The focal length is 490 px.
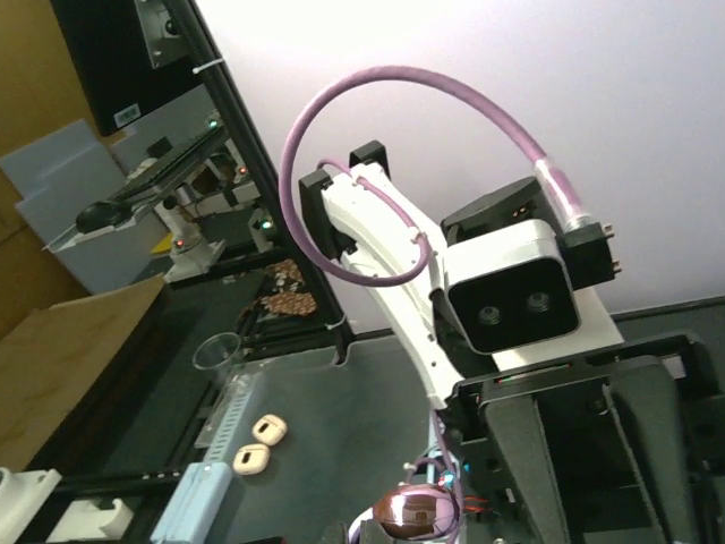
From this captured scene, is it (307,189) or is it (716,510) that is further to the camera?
(307,189)

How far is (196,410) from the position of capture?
887 millimetres

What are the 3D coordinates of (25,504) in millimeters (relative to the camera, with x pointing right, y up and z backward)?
(-549, -379, -766)

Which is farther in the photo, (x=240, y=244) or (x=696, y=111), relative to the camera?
(x=240, y=244)

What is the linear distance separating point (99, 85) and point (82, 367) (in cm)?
217.4

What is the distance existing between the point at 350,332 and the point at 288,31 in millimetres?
500

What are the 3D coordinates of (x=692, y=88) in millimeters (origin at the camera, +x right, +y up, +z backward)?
(397, 220, -603)

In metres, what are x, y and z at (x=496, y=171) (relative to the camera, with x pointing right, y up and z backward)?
(0.187, 0.140, -0.694)

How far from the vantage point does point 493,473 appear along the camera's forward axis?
0.21m

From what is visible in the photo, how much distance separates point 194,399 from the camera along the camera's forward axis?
36.11 inches

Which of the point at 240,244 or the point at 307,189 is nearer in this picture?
the point at 307,189

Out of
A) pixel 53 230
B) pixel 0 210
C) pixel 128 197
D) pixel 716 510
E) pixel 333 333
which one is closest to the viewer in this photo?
pixel 716 510

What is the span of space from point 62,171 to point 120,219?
11.368ft

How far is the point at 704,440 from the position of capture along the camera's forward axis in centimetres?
18.9

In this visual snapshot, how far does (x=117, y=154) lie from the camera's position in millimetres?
3978

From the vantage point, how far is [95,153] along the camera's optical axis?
3.77 metres

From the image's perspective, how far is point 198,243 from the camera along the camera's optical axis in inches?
54.82

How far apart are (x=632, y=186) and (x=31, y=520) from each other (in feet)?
3.46

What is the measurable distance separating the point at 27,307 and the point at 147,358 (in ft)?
4.43

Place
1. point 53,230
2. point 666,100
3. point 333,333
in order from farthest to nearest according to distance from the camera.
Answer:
point 53,230 → point 333,333 → point 666,100

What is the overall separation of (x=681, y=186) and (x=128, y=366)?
8.306 ft

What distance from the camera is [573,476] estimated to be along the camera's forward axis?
0.19 m

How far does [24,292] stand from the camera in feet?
10.70
